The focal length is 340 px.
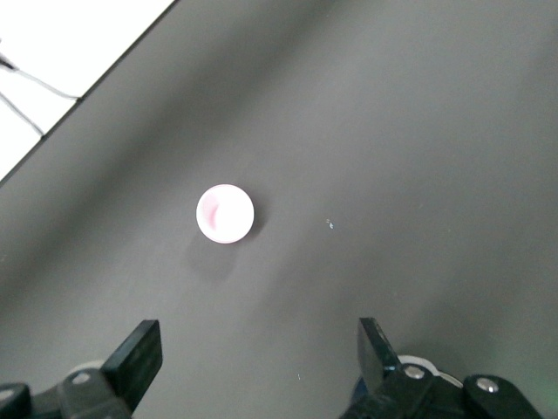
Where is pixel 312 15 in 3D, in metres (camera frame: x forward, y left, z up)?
(0.600, -0.055, 0.354)

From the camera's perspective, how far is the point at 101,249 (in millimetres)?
498

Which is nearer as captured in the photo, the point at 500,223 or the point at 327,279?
the point at 327,279

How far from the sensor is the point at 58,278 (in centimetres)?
48.4

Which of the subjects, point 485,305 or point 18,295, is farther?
point 485,305

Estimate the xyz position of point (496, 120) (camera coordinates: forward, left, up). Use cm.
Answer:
(62.5, -40.1, 17.2)

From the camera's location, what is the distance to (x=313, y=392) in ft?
1.680

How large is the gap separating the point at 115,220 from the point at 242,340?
263 mm

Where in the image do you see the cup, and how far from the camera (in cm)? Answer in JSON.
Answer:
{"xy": [225, 214], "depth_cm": 48.5}

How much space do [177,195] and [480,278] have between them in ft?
1.727

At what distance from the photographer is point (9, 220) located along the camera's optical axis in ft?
1.593

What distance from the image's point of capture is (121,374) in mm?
116

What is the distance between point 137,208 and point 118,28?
0.304m

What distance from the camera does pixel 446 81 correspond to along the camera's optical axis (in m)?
0.622

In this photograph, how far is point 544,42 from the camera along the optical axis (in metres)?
0.664

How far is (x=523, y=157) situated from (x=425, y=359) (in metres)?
0.410

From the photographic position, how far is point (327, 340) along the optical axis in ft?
1.726

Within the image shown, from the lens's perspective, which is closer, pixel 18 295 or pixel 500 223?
pixel 18 295
